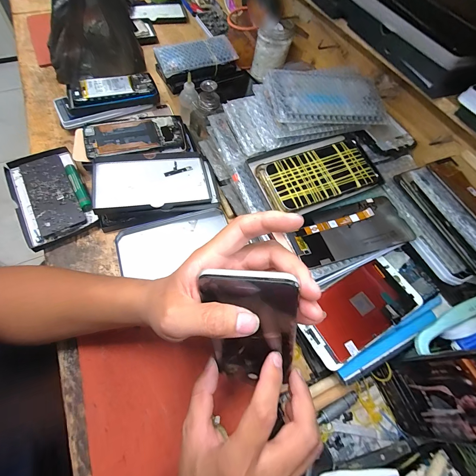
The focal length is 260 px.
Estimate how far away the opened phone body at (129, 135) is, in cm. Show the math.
Edge pixels: (83, 142), (185, 132)
True span: about 18.4 cm
Apparent span = sqrt((185 - 83)^2 + (142 - 132)^2) = 102 px
Distance = focal length * true span / apparent span = 260 * 18.4 / 102 = 46.9 cm
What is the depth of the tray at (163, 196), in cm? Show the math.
Edge pixels: (92, 198), (211, 169)
True span: about 20.3 cm
Apparent span = sqrt((211 - 92)^2 + (198 - 169)^2) = 122 px
Distance = focal length * true span / apparent span = 260 * 20.3 / 122 = 43.3 cm
